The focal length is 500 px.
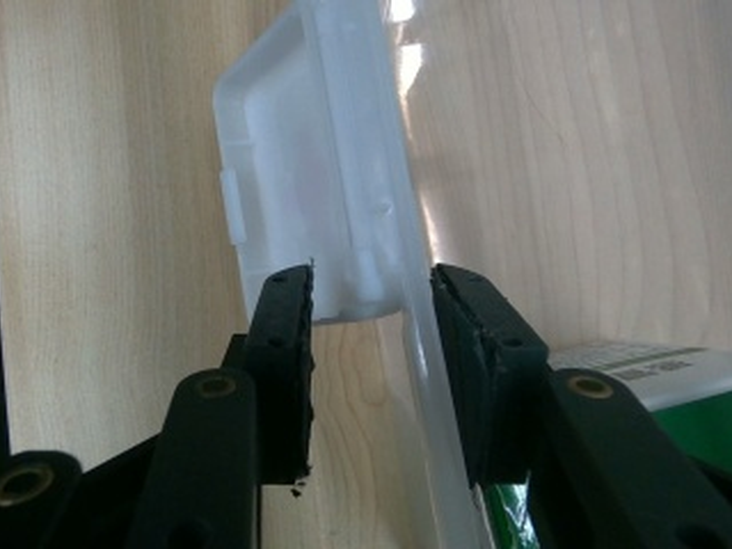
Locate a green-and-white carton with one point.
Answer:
(689, 401)

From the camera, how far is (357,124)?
0.263ft

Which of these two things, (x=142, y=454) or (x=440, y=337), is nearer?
(x=142, y=454)

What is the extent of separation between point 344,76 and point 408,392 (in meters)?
0.124

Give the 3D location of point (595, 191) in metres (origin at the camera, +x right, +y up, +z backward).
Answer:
(0.085, 0.031, -0.192)

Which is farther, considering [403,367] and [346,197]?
[403,367]

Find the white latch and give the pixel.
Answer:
(314, 161)

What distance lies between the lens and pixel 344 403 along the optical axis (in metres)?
0.178

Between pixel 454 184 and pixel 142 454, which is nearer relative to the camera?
pixel 142 454

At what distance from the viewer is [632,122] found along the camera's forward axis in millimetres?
195

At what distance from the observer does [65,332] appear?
0.170m

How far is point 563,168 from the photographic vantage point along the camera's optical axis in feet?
0.627

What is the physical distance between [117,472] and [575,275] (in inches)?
6.63

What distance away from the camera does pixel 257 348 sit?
74mm

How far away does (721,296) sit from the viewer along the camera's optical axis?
0.633ft

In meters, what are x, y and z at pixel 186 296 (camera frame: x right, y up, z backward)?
(-0.065, -0.008, -0.175)

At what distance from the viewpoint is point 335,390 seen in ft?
0.583

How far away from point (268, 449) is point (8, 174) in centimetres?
16.3

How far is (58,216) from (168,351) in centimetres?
6.4
